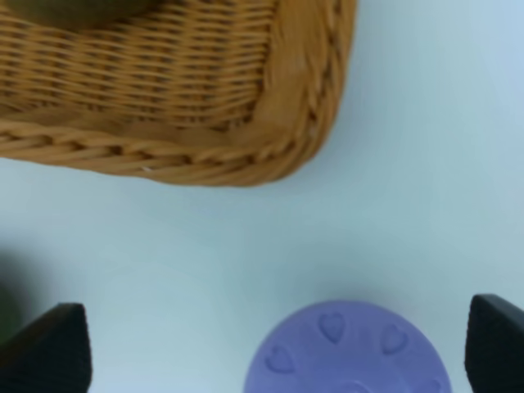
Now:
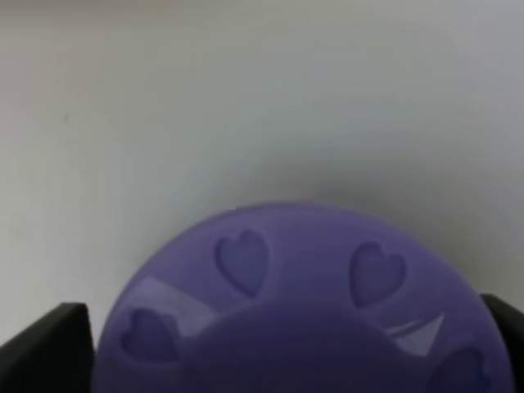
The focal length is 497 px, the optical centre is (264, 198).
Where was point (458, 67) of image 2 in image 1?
[428, 237]
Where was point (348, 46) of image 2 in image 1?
[367, 217]
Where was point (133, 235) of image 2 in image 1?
[228, 313]
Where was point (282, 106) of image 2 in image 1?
[327, 245]
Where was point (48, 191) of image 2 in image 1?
[180, 279]
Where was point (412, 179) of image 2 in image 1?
[399, 298]
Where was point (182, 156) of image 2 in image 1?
[265, 267]
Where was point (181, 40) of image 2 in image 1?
[273, 201]
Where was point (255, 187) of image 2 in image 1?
[306, 291]
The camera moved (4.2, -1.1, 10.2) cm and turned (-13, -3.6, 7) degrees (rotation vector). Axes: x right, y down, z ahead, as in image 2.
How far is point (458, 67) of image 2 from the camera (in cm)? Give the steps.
Match in image 1: (428, 237)
Lens distortion: small
Without the rotation = (428, 237) rotated by (13, 3.6, -7) degrees = (462, 100)
Parallax in y = 100 - 67 = 33 px
Pixels from centre = 100 - 198 = -98 px
Depth = (focal length * move down - pixels from centre * move ahead) / parallax = (497 * (-1.1) - (-98) * 10.2) / 33 = (-546.7 - (-999.6)) / 33 = 452.9 / 33 = 13.7 cm
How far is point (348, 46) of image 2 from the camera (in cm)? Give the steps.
Match in image 1: (367, 217)
Lens distortion: small
Without the rotation = (367, 217) rotated by (13, 3.6, -7) degrees = (397, 87)
Parallax in x = 397 - 348 = 49 px
Pixels from centre = 397 - 264 = 133 px
Depth = (focal length * move right - pixels from centre * move ahead) / parallax = (497 * 4.2 - 133 * 10.2) / 49 = (2087.4 - 1356.6) / 49 = 730.8 / 49 = 14.9 cm
